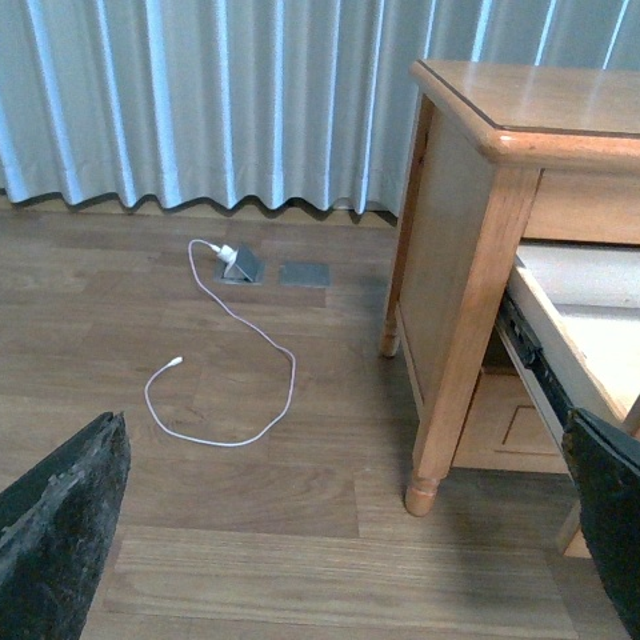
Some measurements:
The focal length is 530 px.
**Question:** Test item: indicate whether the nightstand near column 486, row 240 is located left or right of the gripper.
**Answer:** right

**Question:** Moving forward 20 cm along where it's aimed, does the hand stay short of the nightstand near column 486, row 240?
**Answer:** yes

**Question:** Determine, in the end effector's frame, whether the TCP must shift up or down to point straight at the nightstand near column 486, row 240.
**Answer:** down

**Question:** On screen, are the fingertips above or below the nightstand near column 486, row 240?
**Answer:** below

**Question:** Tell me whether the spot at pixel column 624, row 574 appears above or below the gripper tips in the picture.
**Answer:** below

